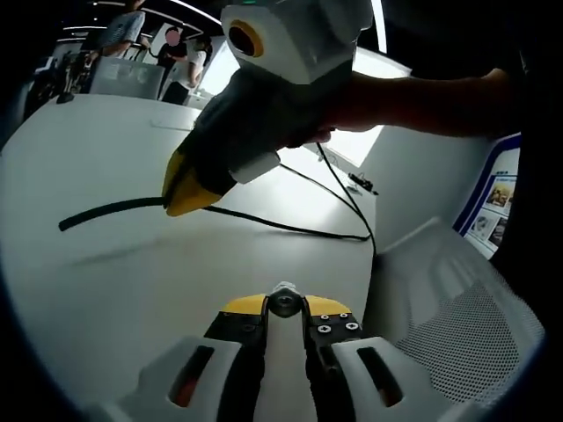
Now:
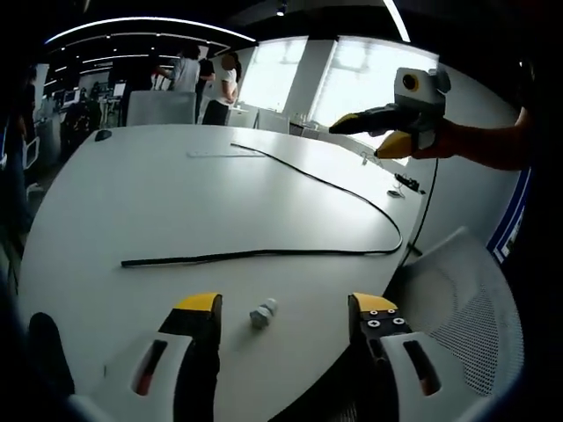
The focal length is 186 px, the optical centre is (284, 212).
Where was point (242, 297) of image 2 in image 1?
[227, 282]
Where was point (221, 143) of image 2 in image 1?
[183, 120]
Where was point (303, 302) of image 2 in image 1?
[299, 286]
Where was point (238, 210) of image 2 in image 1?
hidden
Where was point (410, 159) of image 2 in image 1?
[364, 161]
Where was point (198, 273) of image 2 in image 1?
[164, 250]
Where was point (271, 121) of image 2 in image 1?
hidden
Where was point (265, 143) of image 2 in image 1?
hidden
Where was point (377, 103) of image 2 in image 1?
hidden
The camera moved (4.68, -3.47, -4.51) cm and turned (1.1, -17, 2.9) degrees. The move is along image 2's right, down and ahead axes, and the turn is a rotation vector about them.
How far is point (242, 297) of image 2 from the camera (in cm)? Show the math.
Same point in image 1: (227, 282)
Lens distortion: too large to triangulate
Depth ≈ 19.2 cm
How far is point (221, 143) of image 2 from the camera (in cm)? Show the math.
Same point in image 1: (183, 120)
Lens distortion: too large to triangulate
Depth ≈ 69.4 cm
